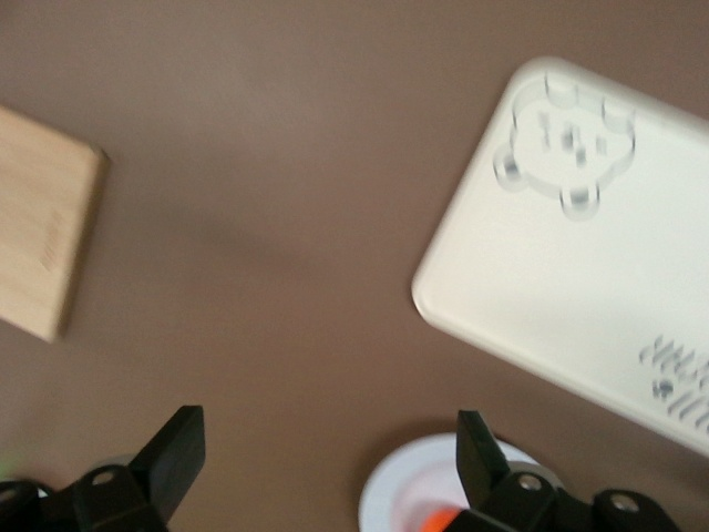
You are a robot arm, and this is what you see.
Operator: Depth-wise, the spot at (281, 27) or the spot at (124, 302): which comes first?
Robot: Between the spot at (124, 302) and the spot at (281, 27), the nearer to the camera turns out to be the spot at (281, 27).
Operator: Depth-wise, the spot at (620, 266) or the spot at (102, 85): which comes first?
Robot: Between the spot at (102, 85) and the spot at (620, 266), the nearer to the camera turns out to be the spot at (620, 266).
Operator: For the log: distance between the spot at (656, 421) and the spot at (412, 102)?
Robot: Going straight from the spot at (656, 421) to the spot at (412, 102) covers 15.4 inches.
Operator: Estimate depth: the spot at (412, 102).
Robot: The depth of the spot at (412, 102) is 16.3 inches.
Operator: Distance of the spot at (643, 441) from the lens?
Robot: The camera depth at the spot at (643, 441) is 16.9 inches.
